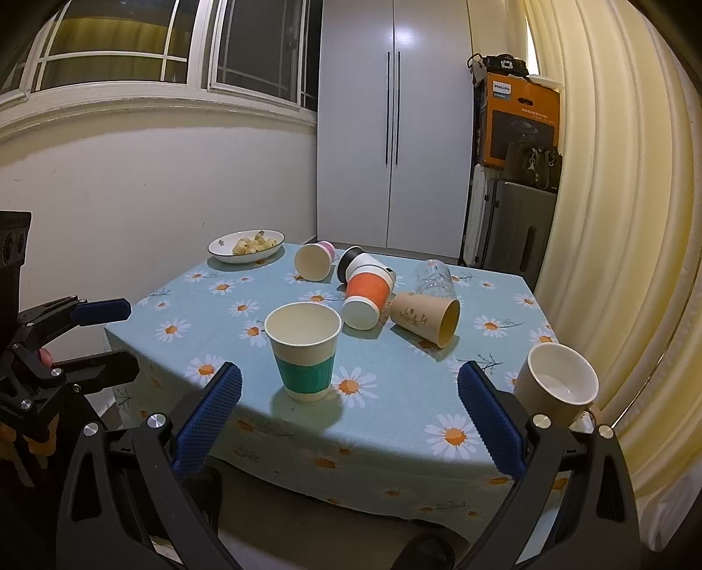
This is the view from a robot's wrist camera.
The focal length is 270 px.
Q: Which is at less depth: pixel [337, 124] or pixel [358, 342]?
A: pixel [358, 342]
Q: Which is at less depth: pixel [438, 239] or pixel [126, 197]?
A: pixel [126, 197]
Q: Which is at less depth: pixel [406, 135] or pixel [477, 354]?
A: pixel [477, 354]
Q: Length of the straight line joining pixel [477, 354] and pixel [337, 124], in mm? Digits only.
A: 1668
Q: What's the range from the camera to pixel [308, 386], in mm? Digits only.
A: 260
Q: How far is pixel [358, 342] away from pixel [406, 135], in mm? Digits only.
A: 1512
